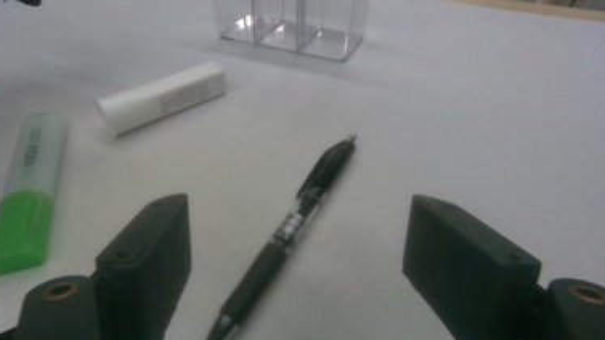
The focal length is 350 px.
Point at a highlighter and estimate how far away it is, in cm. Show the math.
Pixel: (21, 226)
Edges: (4, 188), (54, 202)
Apparent span = sqrt((54 - 4)^2 + (202 - 188)^2) = 52 px
Real span: about 2.6 cm
Depth = focal length * real span / apparent span = 350 * 2.6 / 52 = 17.5 cm
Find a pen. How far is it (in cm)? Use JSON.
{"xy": [239, 305], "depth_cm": 14.1}
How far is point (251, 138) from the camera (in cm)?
22.7
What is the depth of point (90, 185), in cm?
20.4
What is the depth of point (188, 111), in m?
0.251
